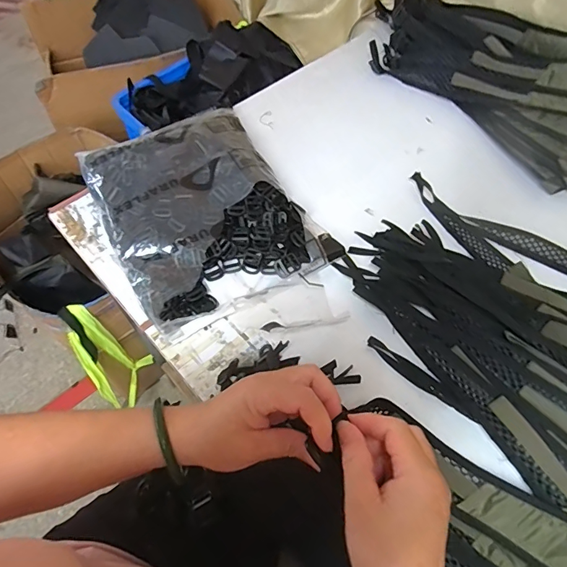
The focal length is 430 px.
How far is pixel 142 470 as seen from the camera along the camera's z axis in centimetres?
34.6

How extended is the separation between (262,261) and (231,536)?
33.9 cm

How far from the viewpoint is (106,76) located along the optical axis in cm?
110.3

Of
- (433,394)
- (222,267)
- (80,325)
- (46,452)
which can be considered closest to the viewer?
(46,452)

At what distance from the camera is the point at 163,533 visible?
446 millimetres

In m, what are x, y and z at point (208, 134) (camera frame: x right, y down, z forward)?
(-0.114, -0.227, 0.657)

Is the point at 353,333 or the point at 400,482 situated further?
the point at 353,333

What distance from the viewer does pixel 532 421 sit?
0.490 metres

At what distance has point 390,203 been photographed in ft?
2.221

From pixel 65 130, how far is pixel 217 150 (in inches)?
26.77

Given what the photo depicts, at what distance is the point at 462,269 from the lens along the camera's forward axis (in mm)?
573

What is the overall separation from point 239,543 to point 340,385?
200 millimetres

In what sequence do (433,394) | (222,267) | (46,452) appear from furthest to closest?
1. (222,267)
2. (433,394)
3. (46,452)

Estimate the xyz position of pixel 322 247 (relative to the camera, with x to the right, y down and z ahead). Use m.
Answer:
(0.053, -0.050, 0.597)

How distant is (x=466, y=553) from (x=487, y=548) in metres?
0.021

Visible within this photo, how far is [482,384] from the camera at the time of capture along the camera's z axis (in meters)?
0.515

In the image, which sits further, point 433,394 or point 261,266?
point 261,266

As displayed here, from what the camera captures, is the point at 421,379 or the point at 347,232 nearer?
the point at 421,379

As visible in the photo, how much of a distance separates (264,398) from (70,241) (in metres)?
0.464

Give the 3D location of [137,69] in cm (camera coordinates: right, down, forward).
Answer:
(-37.5, -55.0, 111.4)

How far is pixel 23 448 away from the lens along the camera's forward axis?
1.069ft

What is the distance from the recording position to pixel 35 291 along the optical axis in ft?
3.338

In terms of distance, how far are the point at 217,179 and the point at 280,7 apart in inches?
29.65
